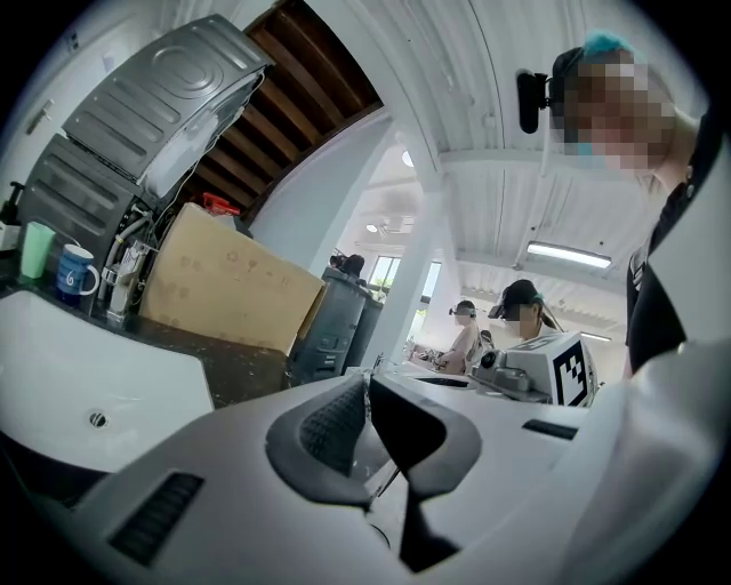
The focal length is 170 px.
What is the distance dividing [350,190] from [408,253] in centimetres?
83.5

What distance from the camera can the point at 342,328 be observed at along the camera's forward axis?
4.078ft

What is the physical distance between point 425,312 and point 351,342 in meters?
3.530

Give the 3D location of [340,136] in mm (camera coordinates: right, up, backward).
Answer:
(-274, 1703, -1506)

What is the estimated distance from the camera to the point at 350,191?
3.055ft

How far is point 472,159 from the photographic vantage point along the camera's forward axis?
1.184 m

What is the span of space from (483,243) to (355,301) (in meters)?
2.423

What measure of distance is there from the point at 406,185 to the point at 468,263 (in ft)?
5.911

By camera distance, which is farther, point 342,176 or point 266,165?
point 266,165

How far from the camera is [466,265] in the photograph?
320.1cm

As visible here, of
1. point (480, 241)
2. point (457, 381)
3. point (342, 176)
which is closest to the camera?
point (457, 381)

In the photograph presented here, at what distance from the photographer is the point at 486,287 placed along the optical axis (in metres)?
3.627

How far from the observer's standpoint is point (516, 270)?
2029 millimetres

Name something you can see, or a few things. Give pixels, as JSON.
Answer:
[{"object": "ceiling strip light", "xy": [569, 255]}]

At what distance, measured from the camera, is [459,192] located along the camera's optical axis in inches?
70.75

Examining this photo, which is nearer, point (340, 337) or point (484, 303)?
point (340, 337)

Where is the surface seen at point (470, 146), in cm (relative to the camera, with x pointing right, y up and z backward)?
(99.6, 138.1, -120.4)

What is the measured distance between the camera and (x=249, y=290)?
0.449m
